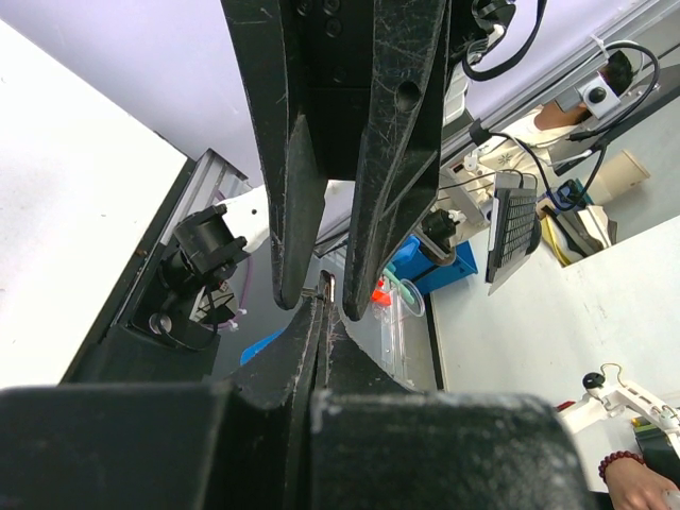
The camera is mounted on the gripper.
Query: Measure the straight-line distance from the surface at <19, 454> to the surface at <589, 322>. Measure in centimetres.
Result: 250.8 cm
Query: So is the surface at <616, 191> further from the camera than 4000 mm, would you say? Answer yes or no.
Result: no
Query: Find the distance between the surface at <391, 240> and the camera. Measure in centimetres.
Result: Somewhere near 17.8 cm.
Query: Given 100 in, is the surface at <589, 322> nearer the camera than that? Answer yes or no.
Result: yes
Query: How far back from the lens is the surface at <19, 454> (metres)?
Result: I'd estimate 0.031 m.
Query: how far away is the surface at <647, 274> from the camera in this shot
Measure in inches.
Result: Maybe 81.3 in.
